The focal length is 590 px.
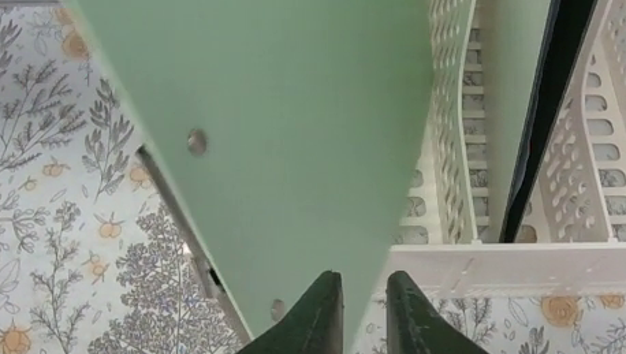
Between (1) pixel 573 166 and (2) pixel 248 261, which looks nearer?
(2) pixel 248 261

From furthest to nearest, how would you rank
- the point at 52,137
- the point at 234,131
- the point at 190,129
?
the point at 52,137 → the point at 234,131 → the point at 190,129

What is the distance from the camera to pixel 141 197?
445 mm

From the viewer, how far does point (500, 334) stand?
15.28 inches

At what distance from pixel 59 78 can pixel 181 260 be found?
193mm

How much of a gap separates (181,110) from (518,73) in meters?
0.154

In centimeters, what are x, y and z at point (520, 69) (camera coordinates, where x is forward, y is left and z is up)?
(25.2, -9.0, 4.7)

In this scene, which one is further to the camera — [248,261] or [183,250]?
[183,250]

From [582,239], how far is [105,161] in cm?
34.5

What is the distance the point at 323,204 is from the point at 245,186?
0.063m

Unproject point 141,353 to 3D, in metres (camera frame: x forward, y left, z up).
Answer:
(0.389, 0.111, -0.115)

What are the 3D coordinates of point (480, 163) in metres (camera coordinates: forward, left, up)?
(0.440, -0.127, 0.010)

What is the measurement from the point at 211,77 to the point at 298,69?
0.058 meters

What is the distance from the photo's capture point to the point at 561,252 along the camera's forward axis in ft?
1.075

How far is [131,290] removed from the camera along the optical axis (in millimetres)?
410

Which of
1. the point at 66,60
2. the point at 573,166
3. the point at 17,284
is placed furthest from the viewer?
the point at 66,60

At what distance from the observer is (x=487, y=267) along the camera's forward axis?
348 mm

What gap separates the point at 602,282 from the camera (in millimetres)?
375

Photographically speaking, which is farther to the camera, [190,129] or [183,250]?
[183,250]

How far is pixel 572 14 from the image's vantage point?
0.626 feet

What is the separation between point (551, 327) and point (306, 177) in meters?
0.248

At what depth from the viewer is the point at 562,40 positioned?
201 mm

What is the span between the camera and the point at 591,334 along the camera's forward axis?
38.6cm
